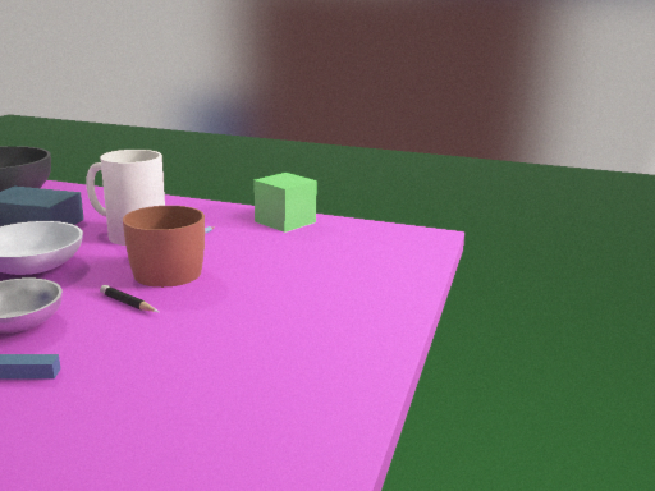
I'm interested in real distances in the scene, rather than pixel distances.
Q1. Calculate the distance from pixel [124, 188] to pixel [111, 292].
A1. 17.2cm.

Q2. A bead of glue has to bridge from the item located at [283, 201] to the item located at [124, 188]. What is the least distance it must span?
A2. 12.6cm.

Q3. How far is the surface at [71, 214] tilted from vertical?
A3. 0°.

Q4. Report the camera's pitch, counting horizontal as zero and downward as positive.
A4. 21°.

